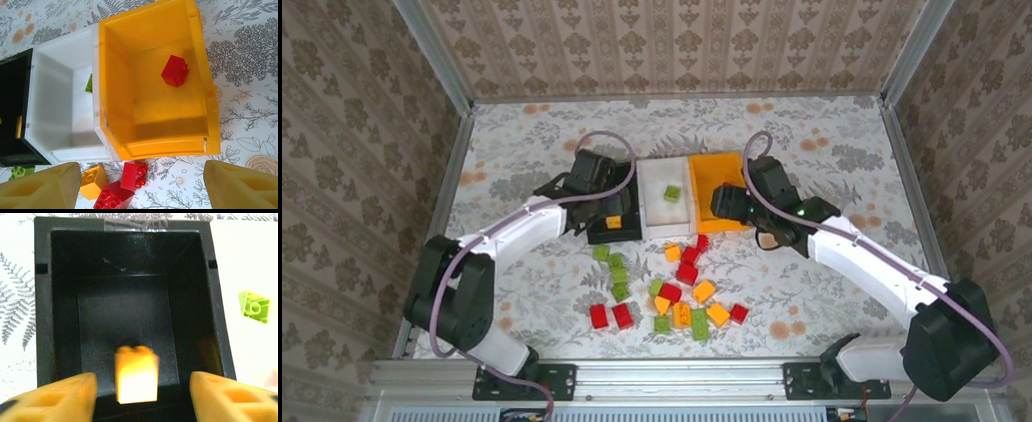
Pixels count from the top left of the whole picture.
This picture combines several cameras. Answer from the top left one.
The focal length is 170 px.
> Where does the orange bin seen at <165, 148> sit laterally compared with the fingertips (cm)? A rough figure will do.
right: 3 centimetres
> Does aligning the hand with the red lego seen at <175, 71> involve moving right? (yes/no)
yes
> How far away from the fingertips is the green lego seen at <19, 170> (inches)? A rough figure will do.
approximately 12 inches
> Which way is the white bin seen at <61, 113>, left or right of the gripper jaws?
left
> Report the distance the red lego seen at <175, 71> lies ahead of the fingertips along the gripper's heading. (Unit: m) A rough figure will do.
approximately 0.15 metres
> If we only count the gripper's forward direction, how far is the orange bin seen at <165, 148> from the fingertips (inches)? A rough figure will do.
approximately 3 inches
